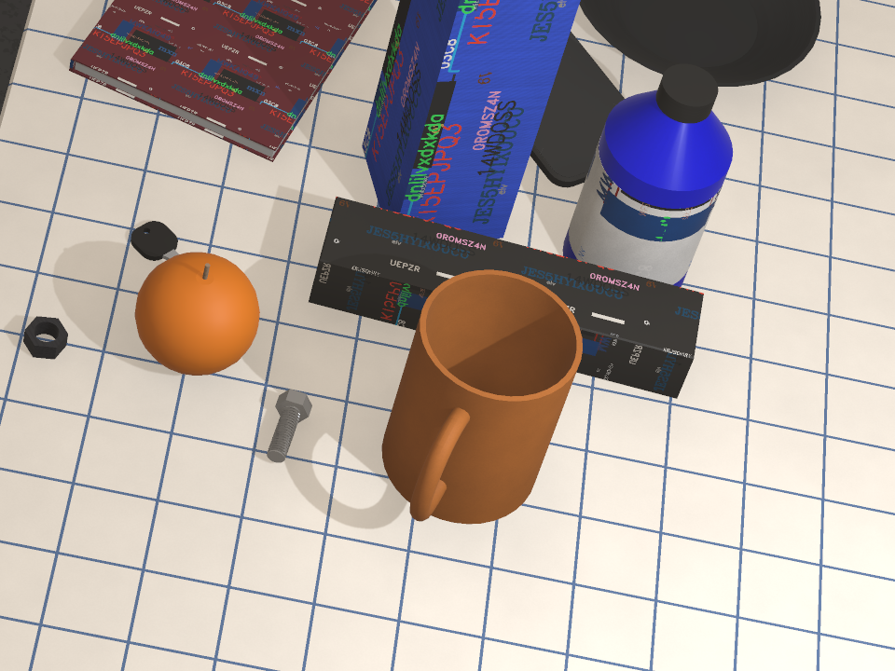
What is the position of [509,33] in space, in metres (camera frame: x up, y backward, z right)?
(0.153, -1.519, 0.031)

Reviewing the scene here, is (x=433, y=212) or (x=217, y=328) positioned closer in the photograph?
(x=217, y=328)

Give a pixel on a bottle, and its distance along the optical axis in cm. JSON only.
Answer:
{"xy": [654, 180], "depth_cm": 156.5}

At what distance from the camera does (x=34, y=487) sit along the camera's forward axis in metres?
1.494

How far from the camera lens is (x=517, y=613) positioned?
1504mm

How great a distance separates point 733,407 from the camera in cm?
161.4

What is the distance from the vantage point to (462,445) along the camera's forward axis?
58.33 inches

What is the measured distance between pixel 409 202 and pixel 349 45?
0.153 metres

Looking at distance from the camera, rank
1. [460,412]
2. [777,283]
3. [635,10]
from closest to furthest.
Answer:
[460,412] → [777,283] → [635,10]

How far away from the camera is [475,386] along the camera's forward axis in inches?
61.80

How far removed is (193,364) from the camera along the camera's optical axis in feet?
5.007

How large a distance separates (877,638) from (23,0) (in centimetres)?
166.9

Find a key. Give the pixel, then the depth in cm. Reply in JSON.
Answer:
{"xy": [155, 241], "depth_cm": 160.2}

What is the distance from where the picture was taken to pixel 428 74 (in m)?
1.549

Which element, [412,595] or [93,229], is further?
[93,229]

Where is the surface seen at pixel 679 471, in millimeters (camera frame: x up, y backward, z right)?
(-71, -1580, 122)

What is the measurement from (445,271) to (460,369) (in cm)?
5.8

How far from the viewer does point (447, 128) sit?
1568 mm

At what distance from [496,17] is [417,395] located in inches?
7.65
